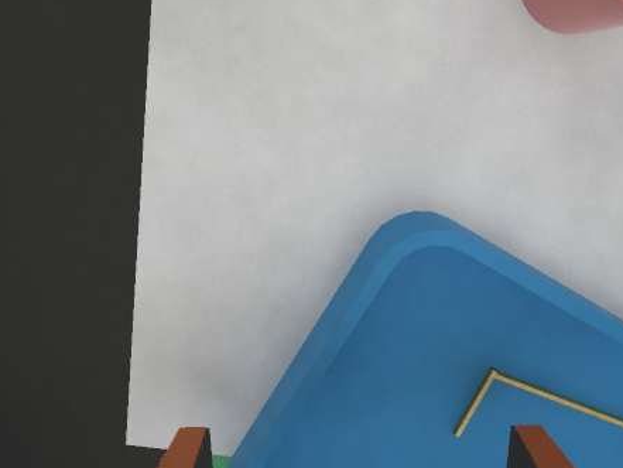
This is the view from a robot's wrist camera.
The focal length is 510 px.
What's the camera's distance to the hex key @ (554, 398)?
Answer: 18.6 cm
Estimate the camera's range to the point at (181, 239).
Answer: 17.4 cm
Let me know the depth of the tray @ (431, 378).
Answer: 18.7 cm
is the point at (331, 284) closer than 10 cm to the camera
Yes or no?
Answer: no
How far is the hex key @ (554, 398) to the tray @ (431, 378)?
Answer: 4.6 cm
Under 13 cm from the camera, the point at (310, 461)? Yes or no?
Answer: no
